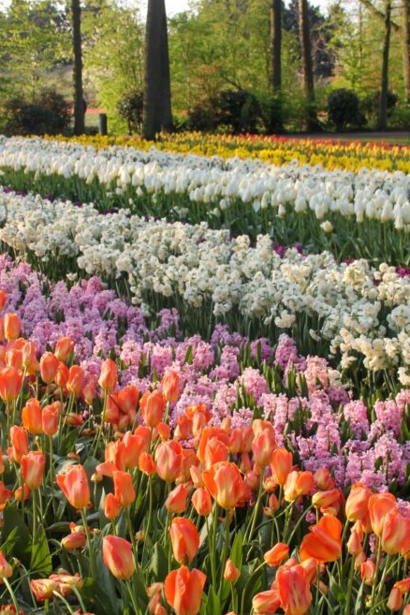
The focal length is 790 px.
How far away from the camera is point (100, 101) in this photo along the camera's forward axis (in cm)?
2857

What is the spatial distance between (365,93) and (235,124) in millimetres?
8375

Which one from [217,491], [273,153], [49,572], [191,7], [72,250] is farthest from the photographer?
[191,7]

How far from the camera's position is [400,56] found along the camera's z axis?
1302 inches

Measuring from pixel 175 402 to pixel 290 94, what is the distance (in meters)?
22.7

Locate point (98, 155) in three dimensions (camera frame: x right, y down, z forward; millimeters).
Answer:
(-1385, -1978, 10251)

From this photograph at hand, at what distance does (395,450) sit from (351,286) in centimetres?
131

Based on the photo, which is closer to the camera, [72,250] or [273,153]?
[72,250]

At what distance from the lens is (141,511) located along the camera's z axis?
2.06 meters

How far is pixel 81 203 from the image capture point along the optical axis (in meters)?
7.09

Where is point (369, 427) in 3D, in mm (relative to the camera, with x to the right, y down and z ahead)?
(514, 375, 2464)

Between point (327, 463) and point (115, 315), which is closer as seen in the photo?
point (327, 463)

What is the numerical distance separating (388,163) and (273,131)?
12230 mm

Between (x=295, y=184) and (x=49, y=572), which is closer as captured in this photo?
(x=49, y=572)

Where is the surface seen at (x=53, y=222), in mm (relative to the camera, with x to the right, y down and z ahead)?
(-994, -561, 5176)

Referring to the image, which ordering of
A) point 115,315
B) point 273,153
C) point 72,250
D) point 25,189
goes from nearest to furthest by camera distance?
point 115,315, point 72,250, point 25,189, point 273,153

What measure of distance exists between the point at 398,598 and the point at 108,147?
40.2 feet

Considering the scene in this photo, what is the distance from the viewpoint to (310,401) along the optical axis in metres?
2.57

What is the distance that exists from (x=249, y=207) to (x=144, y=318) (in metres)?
2.21

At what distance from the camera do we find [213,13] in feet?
90.5

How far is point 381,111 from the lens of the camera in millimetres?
23596

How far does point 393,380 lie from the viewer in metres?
2.90

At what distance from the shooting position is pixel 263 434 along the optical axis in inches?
64.8
